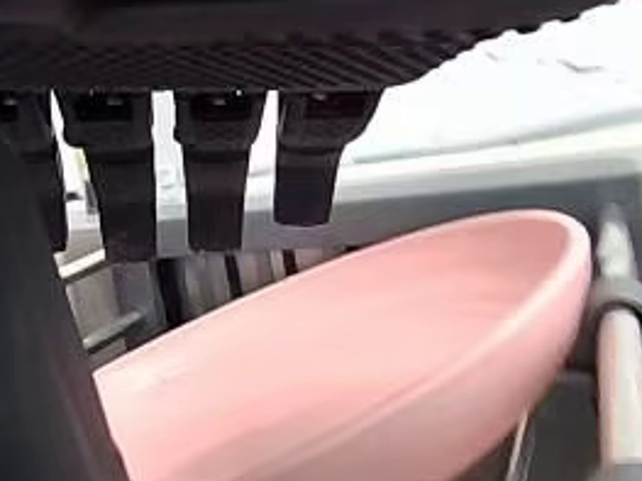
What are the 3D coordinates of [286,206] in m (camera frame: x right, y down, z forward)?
(-0.008, -0.008, 0.160)

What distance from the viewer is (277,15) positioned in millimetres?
65

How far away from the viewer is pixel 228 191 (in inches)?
5.82

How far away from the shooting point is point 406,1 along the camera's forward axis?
6.4 centimetres

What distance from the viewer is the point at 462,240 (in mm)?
259

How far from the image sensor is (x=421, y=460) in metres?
0.12

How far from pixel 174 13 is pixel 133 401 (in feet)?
0.73

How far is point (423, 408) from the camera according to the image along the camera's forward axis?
4.83 inches

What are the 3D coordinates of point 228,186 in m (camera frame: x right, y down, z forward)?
(-0.019, -0.011, 0.146)

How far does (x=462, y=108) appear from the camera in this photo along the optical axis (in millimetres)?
405

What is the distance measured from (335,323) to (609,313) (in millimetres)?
112

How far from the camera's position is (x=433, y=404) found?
124 mm

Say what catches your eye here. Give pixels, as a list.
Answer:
- pink plate (403, 367)

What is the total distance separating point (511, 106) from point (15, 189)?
366 mm
